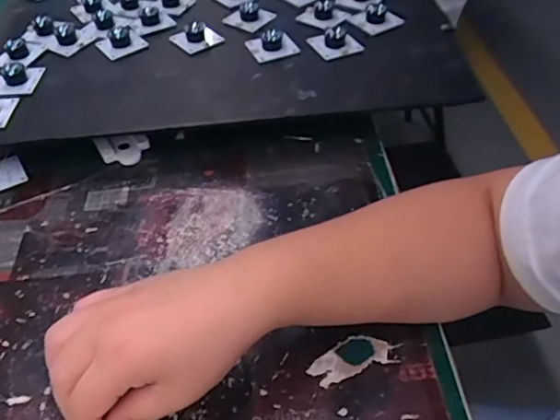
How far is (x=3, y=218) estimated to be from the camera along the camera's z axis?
436 mm

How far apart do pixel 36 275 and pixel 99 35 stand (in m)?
0.290

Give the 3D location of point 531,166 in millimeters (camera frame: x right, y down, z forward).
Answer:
(153, -27, 319)

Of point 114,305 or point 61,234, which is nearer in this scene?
point 114,305

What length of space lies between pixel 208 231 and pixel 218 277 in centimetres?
13.1

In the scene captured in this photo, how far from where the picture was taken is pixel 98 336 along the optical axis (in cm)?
26.2

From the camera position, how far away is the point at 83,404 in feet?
0.843

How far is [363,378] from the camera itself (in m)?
0.325

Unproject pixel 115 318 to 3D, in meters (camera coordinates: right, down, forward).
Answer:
(-0.082, 0.054, 0.263)

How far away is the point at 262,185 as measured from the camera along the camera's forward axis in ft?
1.466

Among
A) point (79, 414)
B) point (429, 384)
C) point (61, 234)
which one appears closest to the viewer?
point (79, 414)

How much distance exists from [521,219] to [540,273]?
0.102 ft

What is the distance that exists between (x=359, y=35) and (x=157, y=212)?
276 mm

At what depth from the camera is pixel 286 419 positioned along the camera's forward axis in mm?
308

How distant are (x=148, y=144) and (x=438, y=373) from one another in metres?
0.318

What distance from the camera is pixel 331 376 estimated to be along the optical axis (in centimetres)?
32.5

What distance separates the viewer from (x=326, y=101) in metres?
0.460

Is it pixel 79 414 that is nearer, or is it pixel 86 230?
pixel 79 414

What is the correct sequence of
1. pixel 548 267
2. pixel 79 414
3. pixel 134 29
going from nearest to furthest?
1. pixel 79 414
2. pixel 548 267
3. pixel 134 29

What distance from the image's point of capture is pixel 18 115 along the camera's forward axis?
0.465 m

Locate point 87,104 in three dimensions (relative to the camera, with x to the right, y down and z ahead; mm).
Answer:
(-170, -93, 465)

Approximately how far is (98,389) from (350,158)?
0.953 feet

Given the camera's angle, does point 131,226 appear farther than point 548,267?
Yes
